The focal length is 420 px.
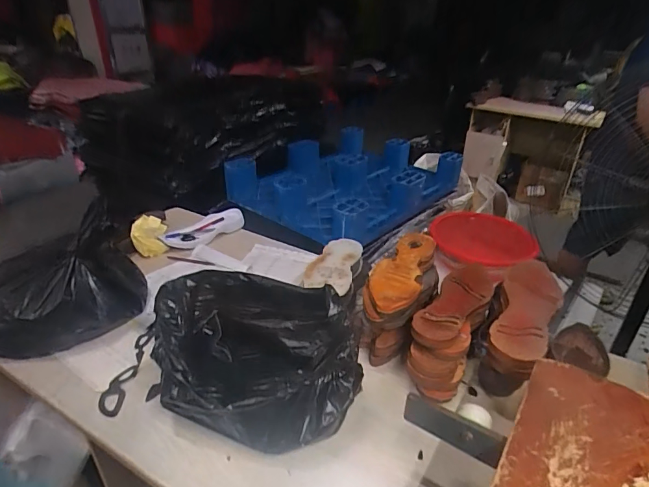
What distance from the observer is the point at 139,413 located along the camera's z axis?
0.732 meters

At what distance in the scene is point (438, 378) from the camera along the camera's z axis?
715 mm

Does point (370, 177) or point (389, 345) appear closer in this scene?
point (389, 345)

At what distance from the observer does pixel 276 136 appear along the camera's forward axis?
6.016 ft

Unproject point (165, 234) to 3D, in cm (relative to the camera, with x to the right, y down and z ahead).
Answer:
(-46.1, -2.6, 124.0)

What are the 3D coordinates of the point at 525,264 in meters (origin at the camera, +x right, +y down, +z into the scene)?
(0.427, 0.045, 0.862)

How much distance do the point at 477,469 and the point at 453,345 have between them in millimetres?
188

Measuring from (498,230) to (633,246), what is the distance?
791 mm

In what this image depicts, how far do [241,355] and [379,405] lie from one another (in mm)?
268

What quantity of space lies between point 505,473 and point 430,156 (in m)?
1.913

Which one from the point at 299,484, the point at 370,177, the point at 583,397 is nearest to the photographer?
the point at 583,397

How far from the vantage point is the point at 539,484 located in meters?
0.425

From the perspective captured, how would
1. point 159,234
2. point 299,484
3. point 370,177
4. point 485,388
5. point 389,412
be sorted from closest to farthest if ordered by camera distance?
point 299,484
point 389,412
point 485,388
point 159,234
point 370,177

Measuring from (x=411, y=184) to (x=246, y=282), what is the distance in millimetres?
980

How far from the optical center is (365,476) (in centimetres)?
63.3

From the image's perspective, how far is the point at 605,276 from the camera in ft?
7.246

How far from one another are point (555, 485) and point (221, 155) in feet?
5.300

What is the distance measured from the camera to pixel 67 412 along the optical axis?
73.2 cm

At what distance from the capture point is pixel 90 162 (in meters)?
1.892

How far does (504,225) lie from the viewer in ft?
5.759

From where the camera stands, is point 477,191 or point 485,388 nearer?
point 485,388

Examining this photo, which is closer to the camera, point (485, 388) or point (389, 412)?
point (389, 412)

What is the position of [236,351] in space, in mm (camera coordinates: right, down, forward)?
(-162, 202, 785)
